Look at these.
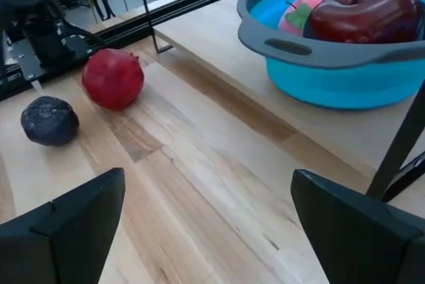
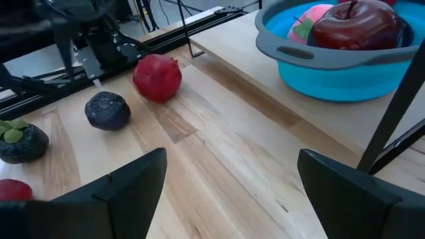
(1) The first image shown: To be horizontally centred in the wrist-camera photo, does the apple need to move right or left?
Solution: left
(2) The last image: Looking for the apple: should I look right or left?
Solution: right
